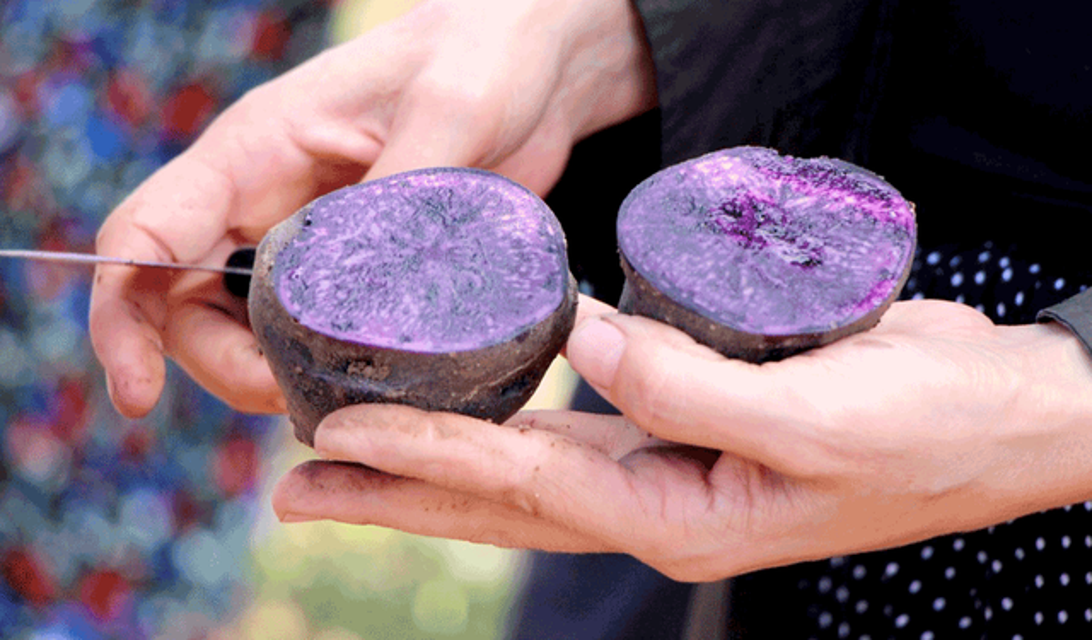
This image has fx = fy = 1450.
**Question:** Can the hand, opened 20 centimeters, get around the purple potato half located at x=413, y=297?
**Answer:** Yes

**Question:** So how far away from us is the purple potato half located at x=413, y=297 in this picture?
**Answer:** 33.8 centimeters

